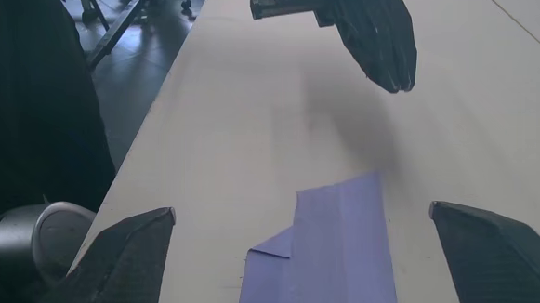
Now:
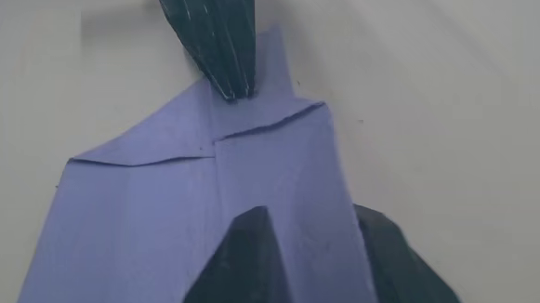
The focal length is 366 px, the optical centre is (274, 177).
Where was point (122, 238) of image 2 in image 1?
[266, 298]
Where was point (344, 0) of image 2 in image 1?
[422, 160]
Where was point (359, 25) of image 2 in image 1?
[430, 182]
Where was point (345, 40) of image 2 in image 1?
[419, 192]
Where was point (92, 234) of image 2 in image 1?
[249, 291]
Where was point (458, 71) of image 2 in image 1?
hidden
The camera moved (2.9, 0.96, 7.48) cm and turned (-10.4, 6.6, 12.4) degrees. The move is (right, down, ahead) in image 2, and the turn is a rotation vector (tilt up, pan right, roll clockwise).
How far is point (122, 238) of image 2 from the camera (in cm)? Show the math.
Match in image 1: (266, 298)
Lens distortion: small
With the camera's turn undone = (266, 298) rotated by (10.4, -6.6, -12.4) degrees = (243, 232)
Disparity in x = 243 − 122 = 121 px
Pixels from centre = 243 − 274 = -31 px
Depth = (focal length × move right − pixels from centre × move ahead) ÷ disparity = (366 × 2.9 − (-31) × 7.48) ÷ 121 = (1061.4 − (-231.88)) ÷ 121 = 1293.28 ÷ 121 = 10.7 cm
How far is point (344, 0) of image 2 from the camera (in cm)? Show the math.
Match in image 1: (422, 160)
Lens distortion: small
With the camera's turn undone = (422, 160) rotated by (10.4, -6.6, -12.4) degrees = (365, 67)
Disparity in y = 67 − 0 = 67 px
Pixels from centre = 67 − 177 = -110 px
Depth = (focal length × move down − pixels from centre × move ahead) ÷ disparity = (366 × 0.96 − (-110) × 7.48) ÷ 67 = (351.36 − (-822.8)) ÷ 67 = 1174.16 ÷ 67 = 17.5 cm
